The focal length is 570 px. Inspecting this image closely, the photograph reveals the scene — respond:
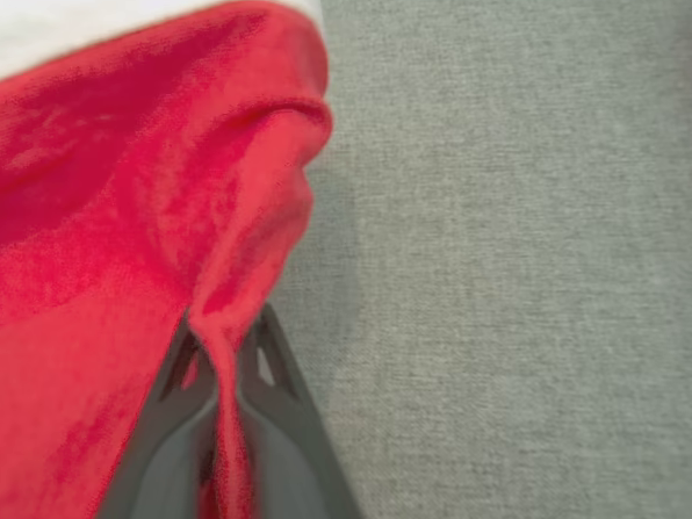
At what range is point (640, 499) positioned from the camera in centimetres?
14.8

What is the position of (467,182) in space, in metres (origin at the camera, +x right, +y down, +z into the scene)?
(0.035, -0.023, 0.187)

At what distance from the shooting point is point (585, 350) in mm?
164

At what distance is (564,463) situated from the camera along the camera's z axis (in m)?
0.151

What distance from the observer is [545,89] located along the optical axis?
205 mm

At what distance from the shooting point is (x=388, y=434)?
0.151 metres

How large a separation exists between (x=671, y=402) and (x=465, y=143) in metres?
0.090

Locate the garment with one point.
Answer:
[12,317]

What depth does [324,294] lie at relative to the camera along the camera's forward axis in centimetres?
16.8

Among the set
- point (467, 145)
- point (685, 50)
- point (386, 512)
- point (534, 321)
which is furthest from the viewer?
point (685, 50)

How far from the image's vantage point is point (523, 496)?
0.147m

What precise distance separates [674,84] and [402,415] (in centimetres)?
14.0

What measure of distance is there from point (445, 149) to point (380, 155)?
2.0cm

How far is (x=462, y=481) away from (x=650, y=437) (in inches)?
1.80

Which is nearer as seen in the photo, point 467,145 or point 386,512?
point 386,512

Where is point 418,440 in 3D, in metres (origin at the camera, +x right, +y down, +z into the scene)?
(0.018, 0.045, 0.151)

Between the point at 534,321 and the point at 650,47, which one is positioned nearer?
the point at 534,321

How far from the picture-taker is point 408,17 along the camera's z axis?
0.735 feet
